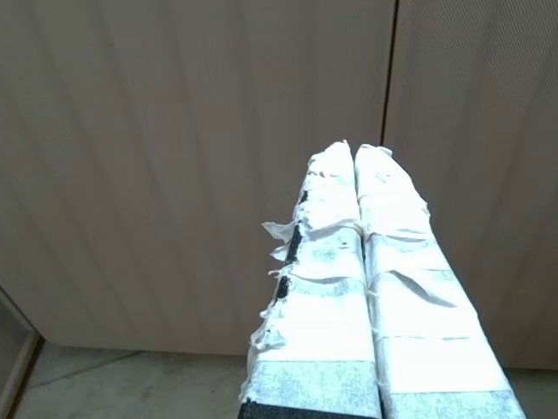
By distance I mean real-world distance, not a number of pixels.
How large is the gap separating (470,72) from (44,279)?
510 millimetres

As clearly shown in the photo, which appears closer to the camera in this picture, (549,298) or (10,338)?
(549,298)

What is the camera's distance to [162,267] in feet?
1.966

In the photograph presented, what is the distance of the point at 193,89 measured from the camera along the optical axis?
402 mm

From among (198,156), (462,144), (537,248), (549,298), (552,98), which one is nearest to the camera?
(552,98)

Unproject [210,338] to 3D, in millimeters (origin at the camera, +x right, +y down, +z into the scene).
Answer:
(-86, 166, 726)

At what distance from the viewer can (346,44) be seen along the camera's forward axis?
361 mm

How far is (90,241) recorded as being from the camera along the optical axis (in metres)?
0.573

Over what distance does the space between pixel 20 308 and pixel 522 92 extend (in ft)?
2.043

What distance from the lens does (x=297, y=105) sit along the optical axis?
0.406 metres

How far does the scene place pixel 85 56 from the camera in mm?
389

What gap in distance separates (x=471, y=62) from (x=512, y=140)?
0.274 feet

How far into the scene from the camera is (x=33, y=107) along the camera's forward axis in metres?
0.432

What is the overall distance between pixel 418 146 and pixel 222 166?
15.9cm

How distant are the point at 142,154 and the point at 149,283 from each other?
0.212 metres

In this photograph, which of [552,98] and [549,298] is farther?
[549,298]

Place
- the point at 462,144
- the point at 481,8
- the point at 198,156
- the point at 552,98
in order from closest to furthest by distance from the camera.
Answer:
the point at 481,8 < the point at 552,98 < the point at 462,144 < the point at 198,156

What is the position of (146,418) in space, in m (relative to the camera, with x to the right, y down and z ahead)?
(-0.177, 0.281, 0.763)

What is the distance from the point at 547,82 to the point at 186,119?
0.260m

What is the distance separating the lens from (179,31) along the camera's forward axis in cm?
36.6

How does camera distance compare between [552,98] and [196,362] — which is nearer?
[552,98]

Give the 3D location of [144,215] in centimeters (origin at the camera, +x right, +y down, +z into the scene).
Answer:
(-12.5, 0.5, 52.9)

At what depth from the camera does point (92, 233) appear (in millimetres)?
561
